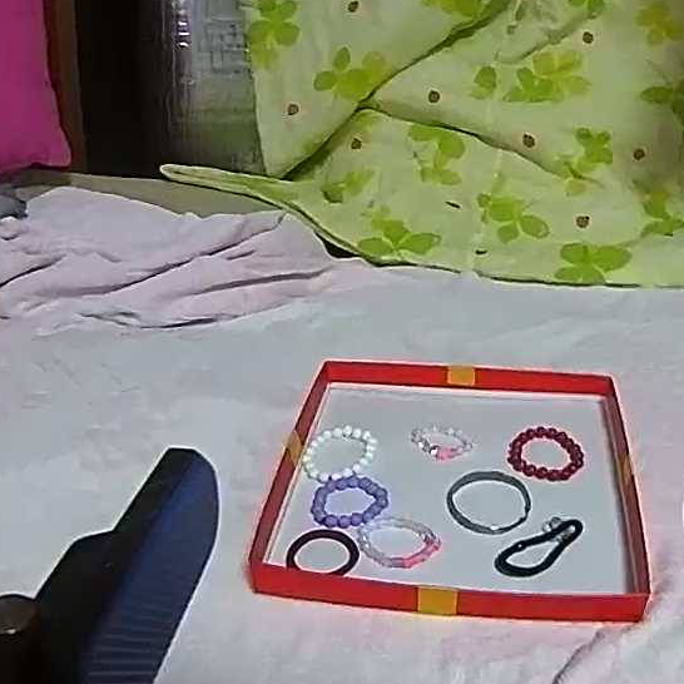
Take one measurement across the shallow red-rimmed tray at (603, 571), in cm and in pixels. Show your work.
Real span: about 28.0 cm
Edge pixels: (274, 480), (636, 500)
Apparent span = sqrt((636 - 274)^2 + (500 - 480)^2) = 363 px
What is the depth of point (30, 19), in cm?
99.4
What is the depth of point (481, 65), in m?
1.158
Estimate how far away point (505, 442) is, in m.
0.630
